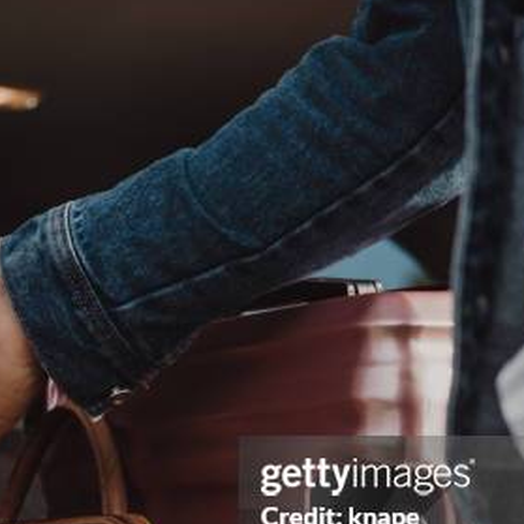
What is the depth value of the denim jacket cuff located at (66, 314)?

The depth is 1.37 m.

Measure the spot at pixel (400, 408) to the denim jacket cuff located at (66, 314), straight line.

Roughly 0.21 m.

Estimate depth: the spot at pixel (400, 408).

1.41 m, roughly.

